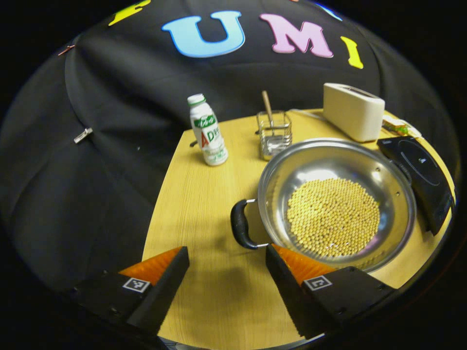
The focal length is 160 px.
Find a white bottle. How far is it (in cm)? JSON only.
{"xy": [205, 125], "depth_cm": 32.4}
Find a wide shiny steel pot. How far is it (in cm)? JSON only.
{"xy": [319, 158], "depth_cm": 28.1}
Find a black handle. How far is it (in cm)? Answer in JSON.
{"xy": [239, 225], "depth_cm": 18.4}
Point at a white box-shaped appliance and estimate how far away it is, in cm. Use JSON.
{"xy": [341, 107], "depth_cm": 34.6}
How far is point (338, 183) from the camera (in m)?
0.26
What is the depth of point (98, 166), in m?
0.53
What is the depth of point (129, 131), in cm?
59.2
